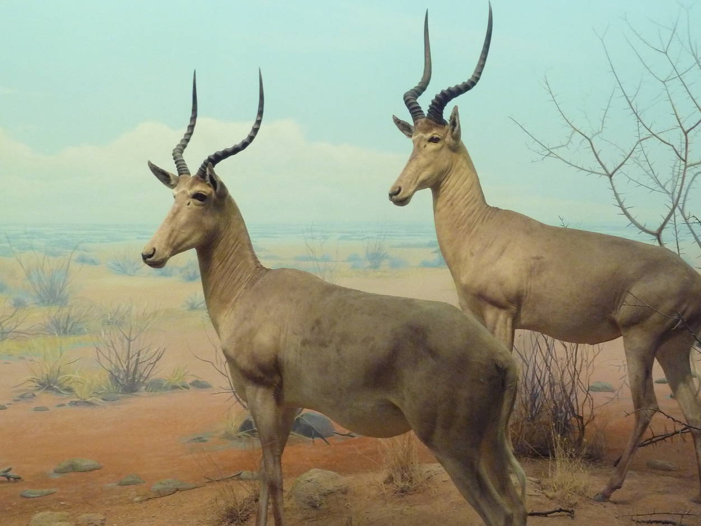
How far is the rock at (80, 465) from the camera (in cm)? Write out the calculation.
Edge pixels: (53, 470), (101, 466)
Physical size ≈ 22.8 cm
Apparent size = sqrt((101 - 53)^2 + (470 - 466)^2) = 48 px
Focal length ≈ 1030 px
Depth = focal length * physical size / apparent size = 1030 * 22.8 / 48 = 489.2 cm
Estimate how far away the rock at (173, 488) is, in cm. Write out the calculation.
Edge pixels: (151, 494), (195, 483)
Physical size ≈ 19.8 cm
Apparent size = sqrt((195 - 151)^2 + (494 - 483)^2) = 45 px
Depth = focal length * physical size / apparent size = 1030 * 19.8 / 45 = 453.2 cm
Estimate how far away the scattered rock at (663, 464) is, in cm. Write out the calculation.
Edge pixels: (646, 463), (676, 468)
Physical size ≈ 14.0 cm
Apparent size = sqrt((676 - 646)^2 + (468 - 463)^2) = 30 px
Depth = focal length * physical size / apparent size = 1030 * 14.0 / 30 = 480.7 cm
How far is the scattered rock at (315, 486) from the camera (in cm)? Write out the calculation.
Edge pixels: (293, 500), (342, 476)
Physical size ≈ 23.8 cm
Apparent size = sqrt((342 - 293)^2 + (500 - 476)^2) = 55 px
Depth = focal length * physical size / apparent size = 1030 * 23.8 / 55 = 445.7 cm
